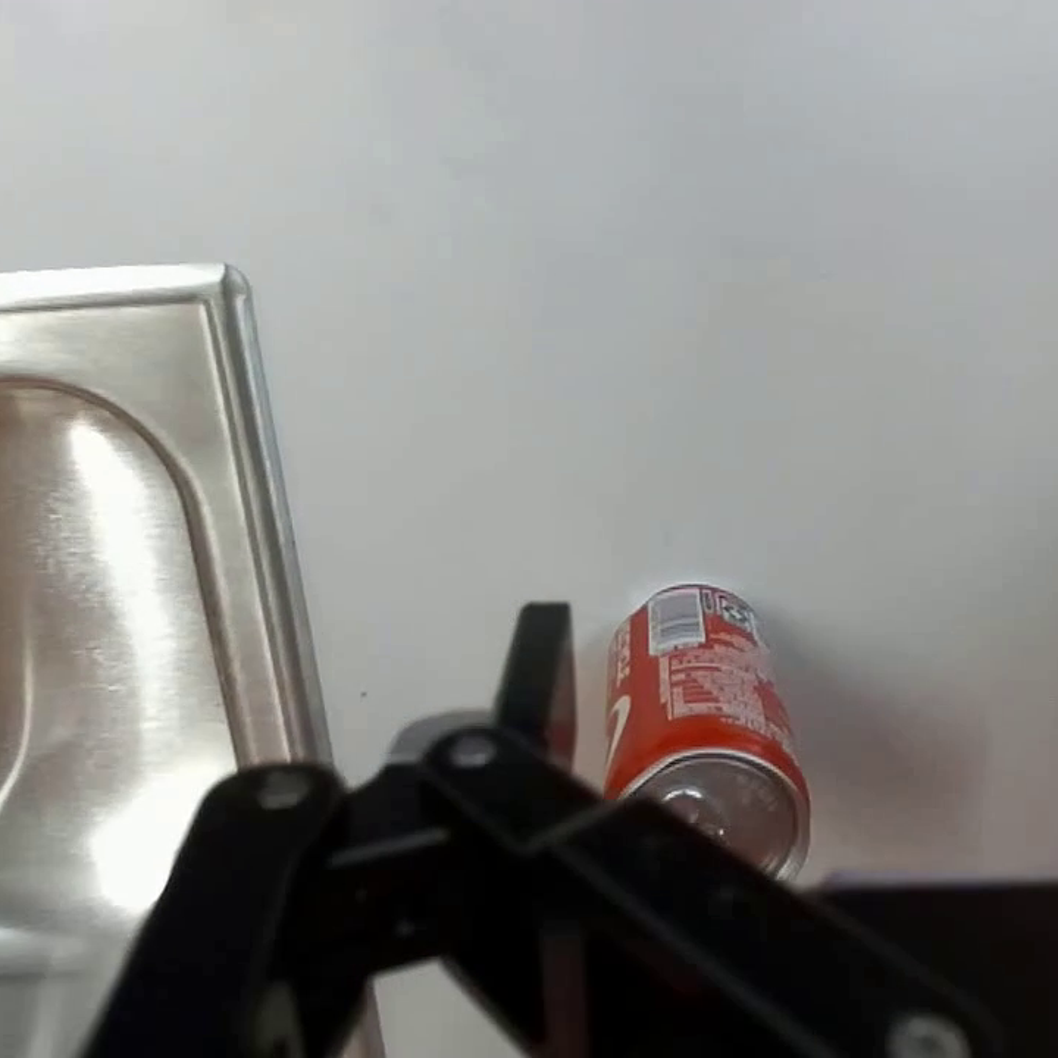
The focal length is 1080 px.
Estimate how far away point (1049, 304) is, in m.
0.343
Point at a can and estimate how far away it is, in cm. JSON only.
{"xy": [698, 725], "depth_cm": 28.5}
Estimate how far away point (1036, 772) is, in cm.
40.5
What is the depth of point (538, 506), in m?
0.366
